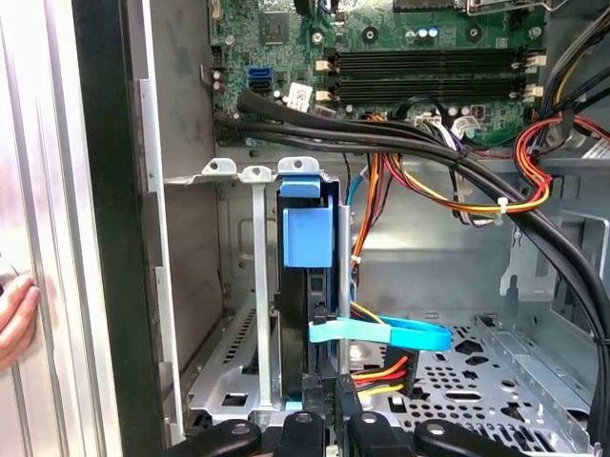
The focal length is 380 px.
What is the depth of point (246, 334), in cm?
26.7
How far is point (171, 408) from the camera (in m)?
0.174
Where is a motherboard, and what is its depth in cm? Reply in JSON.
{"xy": [353, 57], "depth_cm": 27.5}
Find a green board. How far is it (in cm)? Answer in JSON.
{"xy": [242, 26], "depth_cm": 28.0}
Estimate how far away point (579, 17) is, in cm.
27.2
